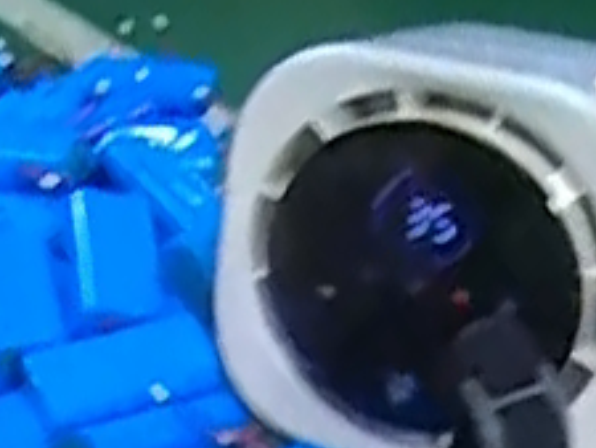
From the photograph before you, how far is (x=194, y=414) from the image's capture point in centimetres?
54.3

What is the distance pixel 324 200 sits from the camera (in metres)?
0.513

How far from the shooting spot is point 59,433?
0.541 metres

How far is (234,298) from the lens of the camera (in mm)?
540

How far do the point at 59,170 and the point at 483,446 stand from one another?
27.5cm

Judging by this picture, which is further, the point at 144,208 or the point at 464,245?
the point at 144,208

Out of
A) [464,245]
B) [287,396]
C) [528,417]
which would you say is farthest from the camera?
[287,396]

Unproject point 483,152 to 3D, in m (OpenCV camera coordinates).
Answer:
(0.058, -0.022, 0.490)

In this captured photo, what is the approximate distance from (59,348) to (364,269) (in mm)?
123

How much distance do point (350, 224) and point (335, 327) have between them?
0.036 metres

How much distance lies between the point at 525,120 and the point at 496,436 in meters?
0.106

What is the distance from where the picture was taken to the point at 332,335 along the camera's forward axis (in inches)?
20.50

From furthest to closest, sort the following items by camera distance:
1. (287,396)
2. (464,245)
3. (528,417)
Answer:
(287,396) > (464,245) > (528,417)

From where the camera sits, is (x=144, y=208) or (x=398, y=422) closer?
(x=398, y=422)

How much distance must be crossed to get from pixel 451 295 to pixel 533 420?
62 millimetres

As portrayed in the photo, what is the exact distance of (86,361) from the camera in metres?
0.551

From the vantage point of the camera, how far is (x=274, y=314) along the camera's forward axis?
1.752 feet

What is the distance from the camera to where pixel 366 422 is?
530 millimetres

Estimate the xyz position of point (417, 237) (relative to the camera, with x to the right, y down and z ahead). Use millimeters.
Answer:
(38, 4, 492)

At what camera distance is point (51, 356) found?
0.555 m

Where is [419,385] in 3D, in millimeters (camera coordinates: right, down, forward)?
(40, 54, 512)

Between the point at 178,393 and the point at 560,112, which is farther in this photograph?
the point at 178,393
